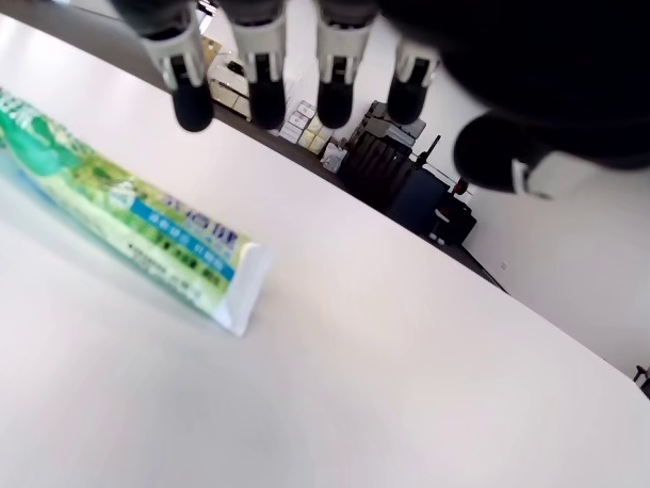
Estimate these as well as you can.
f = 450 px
<question>Please report the distance between the lens and the toothpaste at (119, 214).
A: 19.4 centimetres
B: 12.8 centimetres
C: 8.5 centimetres
D: 5.6 centimetres</question>
<answer>B: 12.8 centimetres</answer>
<question>Pixel (347, 135) vs pixel (190, 257), which is nearer the lens?
A: pixel (347, 135)
B: pixel (190, 257)</question>
<answer>B: pixel (190, 257)</answer>
<question>Looking at this photo, what's the depth of pixel (148, 215)?
A: 13.4 centimetres
B: 6.4 centimetres</question>
<answer>A: 13.4 centimetres</answer>
<question>Would you say pixel (79, 196) lies more than 6 centimetres from where the camera is?
A: No
B: Yes</question>
<answer>B: Yes</answer>
<question>So how far away from us is pixel (25, 116) in this picture?
A: 27.7 centimetres
B: 11.7 centimetres
C: 7.6 centimetres
D: 18.0 centimetres</question>
<answer>B: 11.7 centimetres</answer>
<question>If you measured straight from the toothpaste at (119, 214) to pixel (148, 215) with a ruler, what would you get? In cm, please.</question>
<answer>1.0 centimetres</answer>
